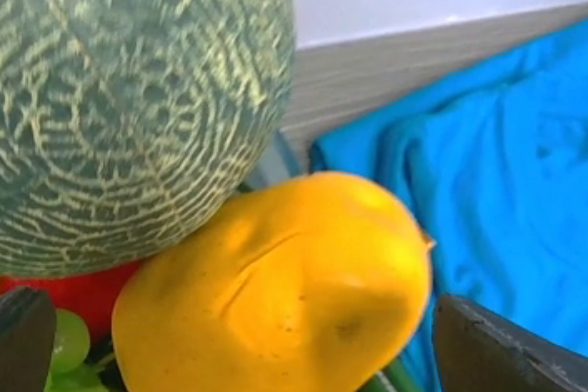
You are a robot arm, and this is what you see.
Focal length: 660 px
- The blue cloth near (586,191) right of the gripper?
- yes
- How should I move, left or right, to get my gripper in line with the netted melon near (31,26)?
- left
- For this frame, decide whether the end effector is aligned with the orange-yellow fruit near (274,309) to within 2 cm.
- yes
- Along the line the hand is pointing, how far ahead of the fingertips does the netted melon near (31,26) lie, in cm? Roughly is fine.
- ~2 cm
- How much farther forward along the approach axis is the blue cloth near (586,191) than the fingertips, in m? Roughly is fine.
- ~0.14 m
